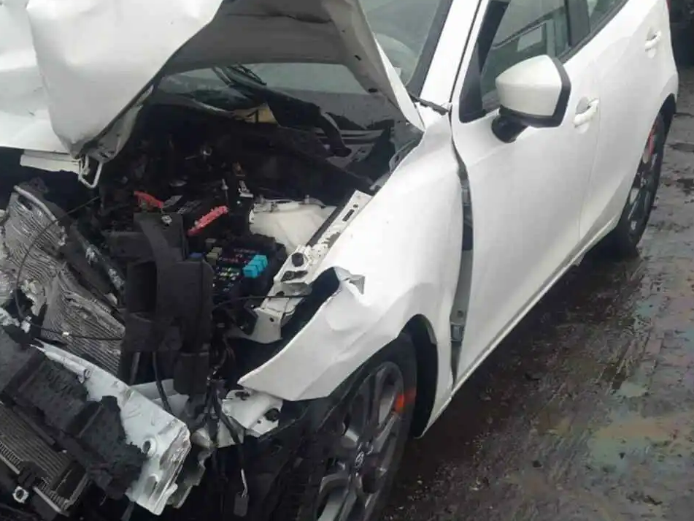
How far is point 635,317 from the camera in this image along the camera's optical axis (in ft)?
15.1

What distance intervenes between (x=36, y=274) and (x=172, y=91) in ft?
2.56

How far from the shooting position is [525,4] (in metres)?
3.48

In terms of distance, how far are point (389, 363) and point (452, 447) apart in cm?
95

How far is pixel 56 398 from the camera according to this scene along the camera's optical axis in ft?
7.08

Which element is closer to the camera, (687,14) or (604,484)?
(604,484)

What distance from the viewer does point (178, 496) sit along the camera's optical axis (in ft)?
7.12

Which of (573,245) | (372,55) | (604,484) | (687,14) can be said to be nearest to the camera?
(372,55)

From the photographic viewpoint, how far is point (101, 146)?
2.58 m

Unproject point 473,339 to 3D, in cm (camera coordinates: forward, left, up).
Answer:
(317, -41, -26)

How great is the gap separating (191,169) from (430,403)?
103cm

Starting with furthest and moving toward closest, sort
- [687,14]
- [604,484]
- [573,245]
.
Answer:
[687,14]
[573,245]
[604,484]

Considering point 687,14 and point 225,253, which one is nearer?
point 225,253

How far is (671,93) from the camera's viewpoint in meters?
5.02

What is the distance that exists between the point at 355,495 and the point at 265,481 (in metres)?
0.53

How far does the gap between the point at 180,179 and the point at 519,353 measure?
1.93 meters

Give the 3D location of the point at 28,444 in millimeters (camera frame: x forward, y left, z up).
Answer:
(2264, 769, -443)

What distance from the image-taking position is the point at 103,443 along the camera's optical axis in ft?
6.93

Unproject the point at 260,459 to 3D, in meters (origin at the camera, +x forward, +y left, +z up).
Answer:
(2.27, 0.21, -0.47)

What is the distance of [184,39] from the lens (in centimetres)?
228

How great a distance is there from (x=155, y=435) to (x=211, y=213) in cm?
75

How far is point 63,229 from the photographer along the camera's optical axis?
259 centimetres
